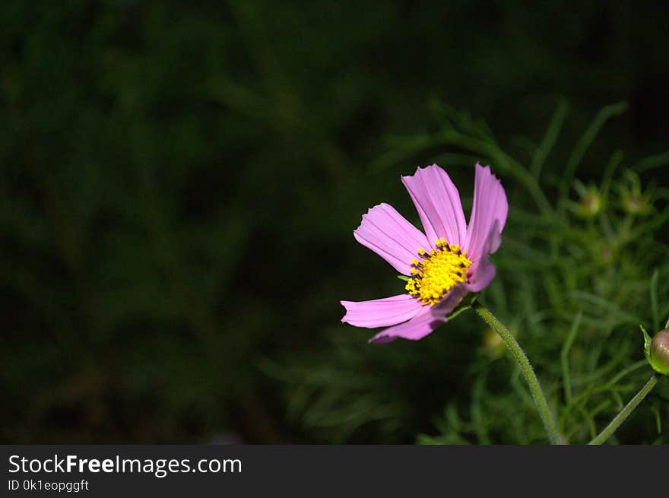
The green flower stem at pixel (524, 369) has a width of 0.003 m.
The width of the flower disc florets is 0.014 m.
In the real world, the longest dimension of the flower disc florets is about 0.020 m.
